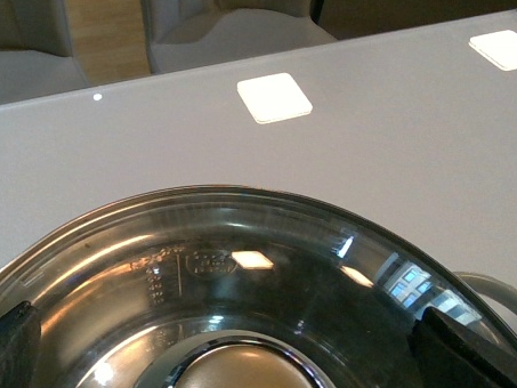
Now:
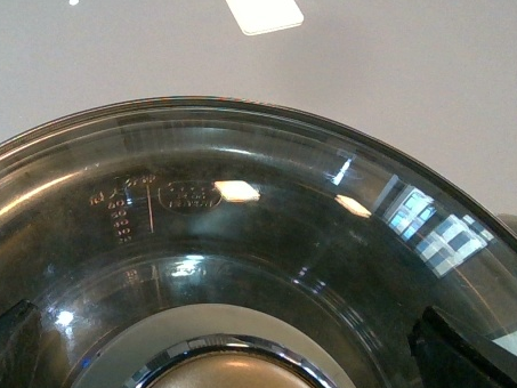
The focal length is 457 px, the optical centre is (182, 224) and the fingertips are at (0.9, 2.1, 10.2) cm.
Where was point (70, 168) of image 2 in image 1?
[119, 240]
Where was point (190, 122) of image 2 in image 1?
[213, 204]
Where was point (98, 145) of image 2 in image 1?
[140, 222]
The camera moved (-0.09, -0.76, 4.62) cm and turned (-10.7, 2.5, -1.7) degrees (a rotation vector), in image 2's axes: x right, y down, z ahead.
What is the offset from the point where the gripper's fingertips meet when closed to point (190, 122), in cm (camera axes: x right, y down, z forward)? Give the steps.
Same point in image 1: (213, 204)
Lens distortion: small
Corrected for the turn = (213, 204) rotated by (10.7, -2.5, 1.7) degrees = (195, 118)
Disparity in x = 195 - 190 = 5 px, too small to triangulate
Estimated depth ≈ 18.0 cm
Right of the camera = (x - centre x) * depth / focal length = (190 - 182) * 18.0 / 457 = 0.3 cm
Down from the camera = (y - centre y) * depth / focal length = (122 - 224) * 18.0 / 457 = -4.0 cm
Offset = (right, down, depth) - fingertips = (0.3, -4.0, 18.0) - (0.9, 2.1, 10.2) = (-0.6, -6.1, 7.8) cm
Would closing now pinch that exact spot? no
